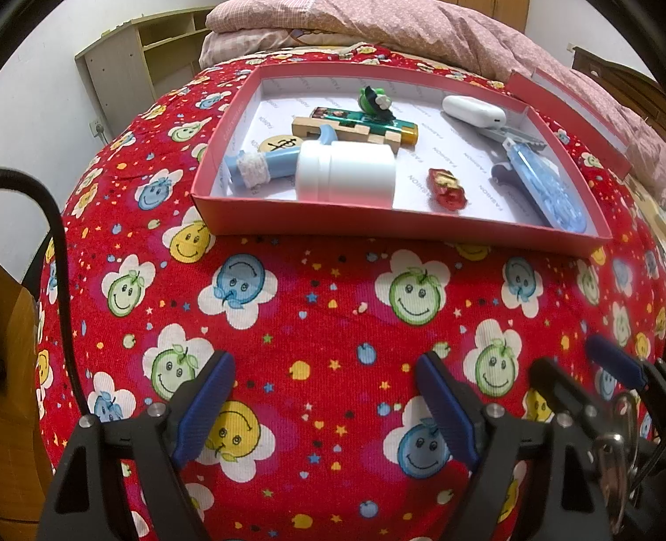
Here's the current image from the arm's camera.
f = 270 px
> Estimate the camera's range to the white jar seen at <346, 171>. In mm, please. Leave out the unit.
109
> When you look at this picture and think about how far things are from the camera, which would you say is nearer, the blue tube seen at <265, 169> or the lighter seen at <366, 120>?
blue tube
> How far does the camera sit from the wooden puzzle block seen at <340, 129>? In mm, please. Leave out the unit.
165
> Distance from the white jar seen at <346, 171> to the blue tube seen at <265, 169>? In mm, please. Leave out the unit.
53
> Okay, the point at <138, 154> versus the red smiley-print cover seen at <335, 316>: which one's closer to the camera?
red smiley-print cover seen at <335, 316>
> camera to the point at <499, 325> distance pls
In mm, please. Leave out the unit.
121
> Camera-to-point at <535, 362> range? In mm, please. Leave out the unit.
109
